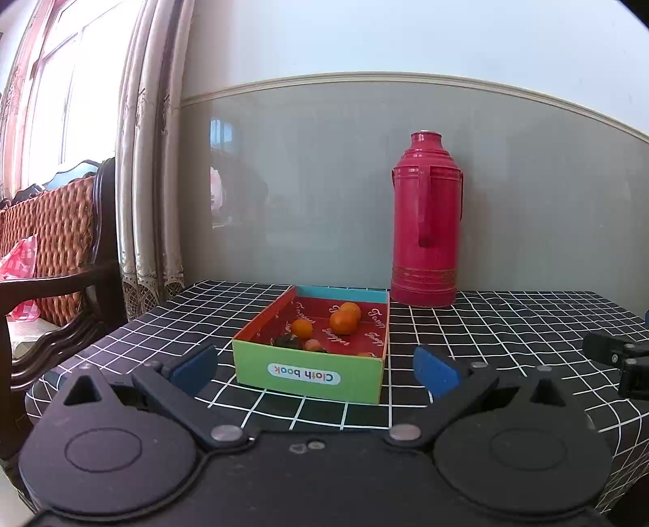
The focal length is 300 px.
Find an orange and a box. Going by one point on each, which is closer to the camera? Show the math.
Orange: pixel (343, 322), depth ≈ 46.1 cm
Box: pixel (341, 375), depth ≈ 29.4 cm
Comparison: 29.4 < 46.1
Closer: box
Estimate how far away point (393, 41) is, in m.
0.62
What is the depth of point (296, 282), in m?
0.79
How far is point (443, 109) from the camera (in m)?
0.63
